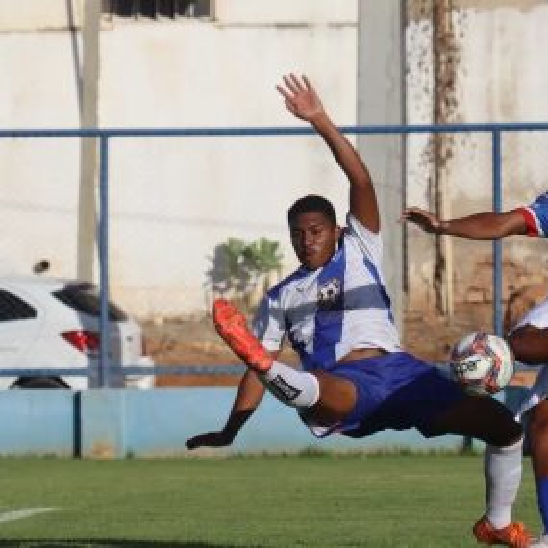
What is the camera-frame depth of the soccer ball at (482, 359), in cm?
1860.9
